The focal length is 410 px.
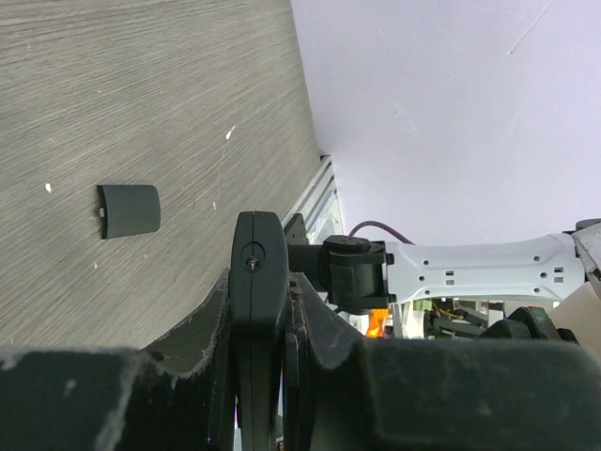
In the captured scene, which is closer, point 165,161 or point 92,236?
point 92,236

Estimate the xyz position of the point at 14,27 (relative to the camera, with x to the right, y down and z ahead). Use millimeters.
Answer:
(-165, -114, 221)

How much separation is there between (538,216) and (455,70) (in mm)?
294

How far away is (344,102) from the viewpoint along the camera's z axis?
28.34 inches

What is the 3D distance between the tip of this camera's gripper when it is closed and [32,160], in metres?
0.177

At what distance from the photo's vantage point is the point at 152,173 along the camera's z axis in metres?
0.327

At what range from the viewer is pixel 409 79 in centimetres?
67.1

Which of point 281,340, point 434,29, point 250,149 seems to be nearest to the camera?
point 281,340

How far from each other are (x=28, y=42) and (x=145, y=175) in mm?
119

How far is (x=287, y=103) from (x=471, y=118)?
1.002 feet

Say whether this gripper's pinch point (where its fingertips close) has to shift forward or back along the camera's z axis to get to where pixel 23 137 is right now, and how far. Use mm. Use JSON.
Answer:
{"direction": "forward", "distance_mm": 76}

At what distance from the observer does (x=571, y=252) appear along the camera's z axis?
433 millimetres

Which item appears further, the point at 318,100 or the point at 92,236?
the point at 318,100

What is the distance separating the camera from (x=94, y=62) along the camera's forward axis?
274 mm

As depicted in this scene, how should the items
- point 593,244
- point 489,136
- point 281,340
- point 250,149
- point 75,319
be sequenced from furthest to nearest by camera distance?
point 489,136 > point 250,149 > point 593,244 > point 75,319 > point 281,340

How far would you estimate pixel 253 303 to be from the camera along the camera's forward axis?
0.089 meters

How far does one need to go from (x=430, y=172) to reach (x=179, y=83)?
513mm

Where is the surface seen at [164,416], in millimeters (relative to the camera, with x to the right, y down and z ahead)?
(-15, 20, 42)

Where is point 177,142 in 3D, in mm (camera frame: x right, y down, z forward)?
(-111, -75, 358)

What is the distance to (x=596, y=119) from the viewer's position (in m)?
0.630

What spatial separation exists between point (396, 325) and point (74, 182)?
133.1cm

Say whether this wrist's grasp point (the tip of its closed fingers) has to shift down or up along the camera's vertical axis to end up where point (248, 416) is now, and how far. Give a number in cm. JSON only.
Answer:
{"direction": "down", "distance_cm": 3.1}

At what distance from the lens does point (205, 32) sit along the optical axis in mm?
405

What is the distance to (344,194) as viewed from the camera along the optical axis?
815mm

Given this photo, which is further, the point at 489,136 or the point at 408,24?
the point at 489,136

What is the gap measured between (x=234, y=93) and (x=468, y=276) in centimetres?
32.9

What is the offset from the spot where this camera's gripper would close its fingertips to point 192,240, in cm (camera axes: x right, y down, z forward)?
(-8.9, -0.5, 23.0)
